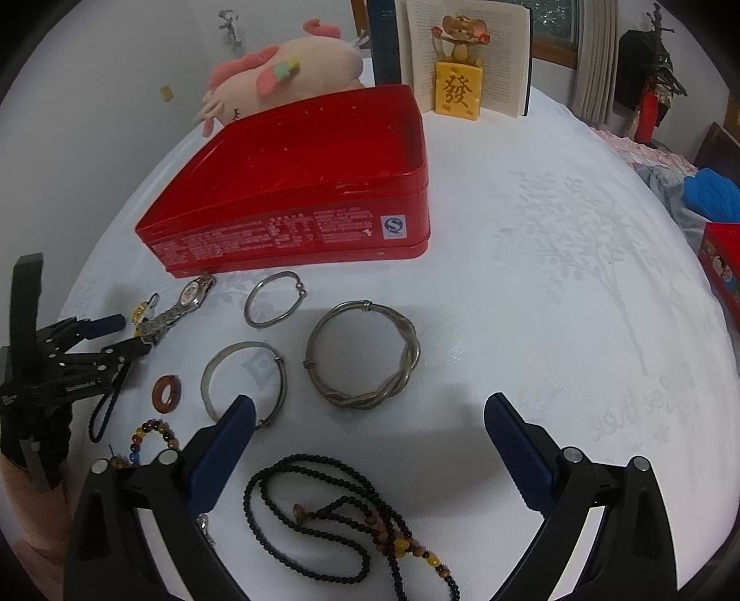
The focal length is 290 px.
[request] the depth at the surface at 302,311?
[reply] It's 18.7cm away.
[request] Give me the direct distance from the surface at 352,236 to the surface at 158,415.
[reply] Around 19.6cm, point to point.
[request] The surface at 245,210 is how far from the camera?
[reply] I'd estimate 16.3cm.
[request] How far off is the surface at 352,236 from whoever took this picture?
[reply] The camera is 18.1cm from the surface at 352,236.
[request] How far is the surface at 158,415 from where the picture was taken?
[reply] About 16.1cm.
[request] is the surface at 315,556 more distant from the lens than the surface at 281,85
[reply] nope
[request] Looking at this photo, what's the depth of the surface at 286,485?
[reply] Roughly 13.0cm from the viewpoint.
